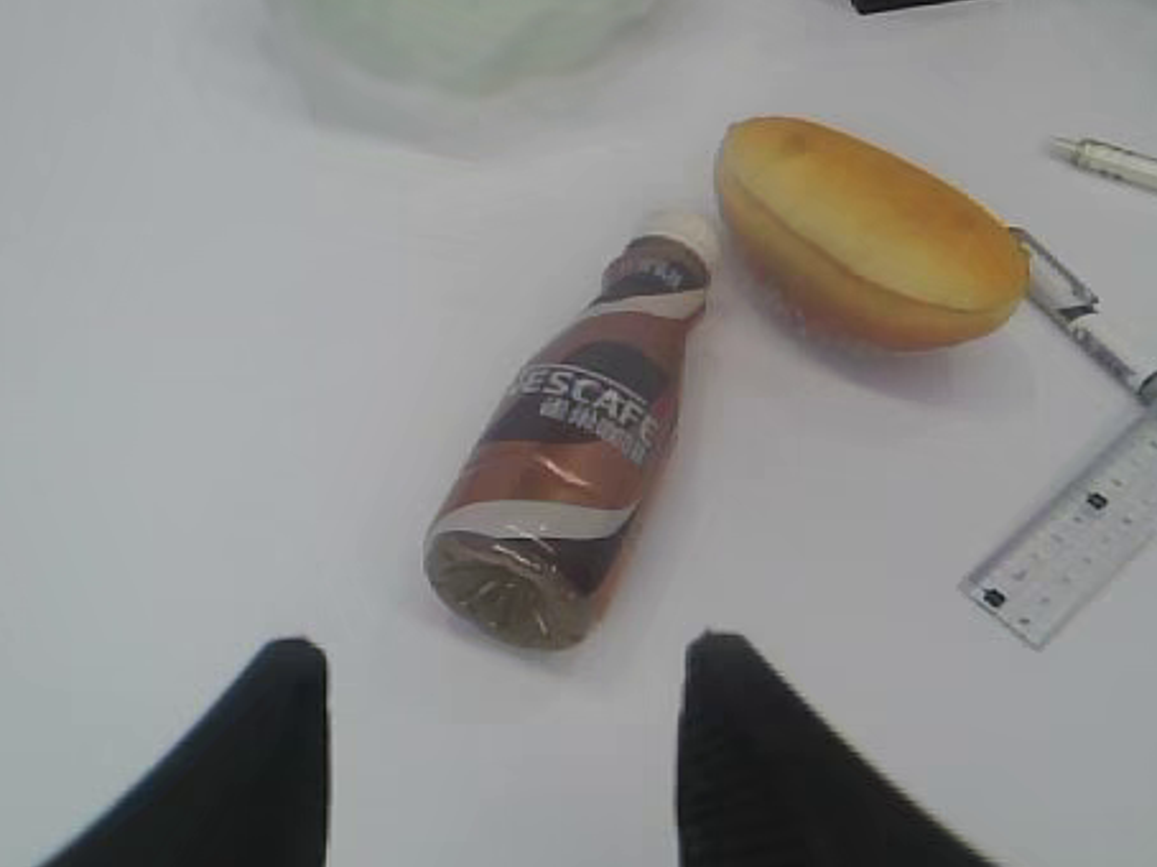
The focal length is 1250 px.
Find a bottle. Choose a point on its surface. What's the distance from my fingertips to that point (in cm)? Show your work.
Where the fingertips would meet: pixel (505, 726), depth ≈ 12.0 cm
Bottle: pixel (574, 455), depth ≈ 36.7 cm
Ahead = object depth − fingertip depth = 36.7 − 12.0 = 24.7 cm
Right of the fingertips ≈ 2.5 cm
Down from the fingertips ≈ -1.4 cm
Distance = √(ahead² + right² + down²) = √(24.7² + 2.5² + (-1.4)²) = 24.9 cm
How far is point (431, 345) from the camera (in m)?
0.470
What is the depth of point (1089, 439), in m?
0.428
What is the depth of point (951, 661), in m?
0.381
